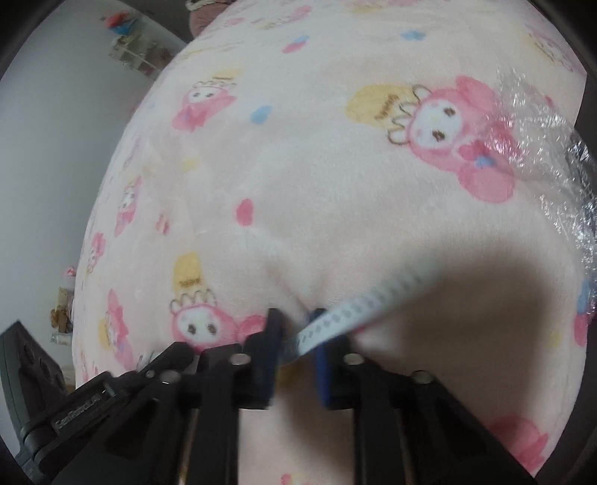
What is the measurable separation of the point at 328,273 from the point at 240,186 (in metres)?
0.086

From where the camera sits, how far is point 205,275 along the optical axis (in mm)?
144

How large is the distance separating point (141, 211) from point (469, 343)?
29.4cm

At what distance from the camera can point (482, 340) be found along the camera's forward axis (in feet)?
0.210

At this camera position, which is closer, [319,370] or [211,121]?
[319,370]

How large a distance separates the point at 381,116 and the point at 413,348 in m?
0.120

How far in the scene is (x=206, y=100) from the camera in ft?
0.620

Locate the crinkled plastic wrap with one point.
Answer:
(540, 149)

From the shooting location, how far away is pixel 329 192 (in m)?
0.113

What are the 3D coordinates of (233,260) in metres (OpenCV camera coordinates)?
(-0.037, 0.003, 0.134)

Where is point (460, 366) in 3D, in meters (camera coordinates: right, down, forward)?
(0.066, 0.044, 0.067)

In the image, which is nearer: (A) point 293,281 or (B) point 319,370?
(B) point 319,370

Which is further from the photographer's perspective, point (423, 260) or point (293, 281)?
point (293, 281)

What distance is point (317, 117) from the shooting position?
0.128 m

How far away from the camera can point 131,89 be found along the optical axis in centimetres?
120.1

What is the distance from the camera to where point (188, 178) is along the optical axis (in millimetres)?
180

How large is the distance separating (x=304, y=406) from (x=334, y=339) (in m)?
0.039

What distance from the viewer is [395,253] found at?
0.298 ft
